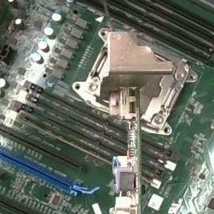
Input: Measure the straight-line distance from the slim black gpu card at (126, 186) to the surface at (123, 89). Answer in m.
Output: 0.044 meters.
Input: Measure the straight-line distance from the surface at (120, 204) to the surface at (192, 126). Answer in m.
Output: 0.182 meters.
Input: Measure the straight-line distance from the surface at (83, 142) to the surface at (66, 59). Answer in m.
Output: 0.078 meters.
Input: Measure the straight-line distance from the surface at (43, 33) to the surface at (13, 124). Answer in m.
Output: 0.089 meters.
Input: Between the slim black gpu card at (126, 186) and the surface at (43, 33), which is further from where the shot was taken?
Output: The surface at (43, 33).
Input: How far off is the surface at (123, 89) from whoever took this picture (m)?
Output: 0.140 meters.
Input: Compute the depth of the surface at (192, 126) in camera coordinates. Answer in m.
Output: 0.317 meters.
